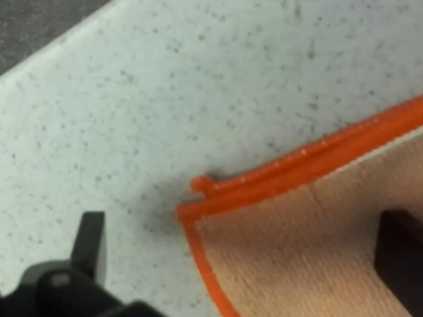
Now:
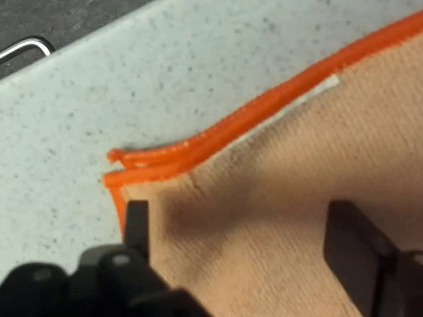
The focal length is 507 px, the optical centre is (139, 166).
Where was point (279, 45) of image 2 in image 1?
[140, 90]
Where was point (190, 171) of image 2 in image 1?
moved
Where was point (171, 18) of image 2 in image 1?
[34, 75]
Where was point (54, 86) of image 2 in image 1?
out of view
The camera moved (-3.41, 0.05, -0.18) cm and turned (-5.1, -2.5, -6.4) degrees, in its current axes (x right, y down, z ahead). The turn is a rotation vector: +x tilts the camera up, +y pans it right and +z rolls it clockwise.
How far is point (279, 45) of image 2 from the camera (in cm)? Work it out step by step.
Match in image 1: (140, 90)
Lens distortion: small
With the camera's turn undone = (140, 90) rotated by (5.1, 2.5, 6.4) degrees = (174, 45)
Parallax in x = 174 − 279 = -105 px
Pixels from centre = 174 − 139 = 35 px
Depth = (focal length × move right − pixels from centre × move ahead) ÷ parallax = (507 × (-3.41) − 35 × (-0.18)) ÷ (-105) = (-1728.87 − (-6.3)) ÷ (-105) = -1722.57 ÷ (-105) = 16.4 cm
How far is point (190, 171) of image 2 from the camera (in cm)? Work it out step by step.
Match in image 1: it moved, so can't triangulate
Estimated depth ≈ 18.8 cm
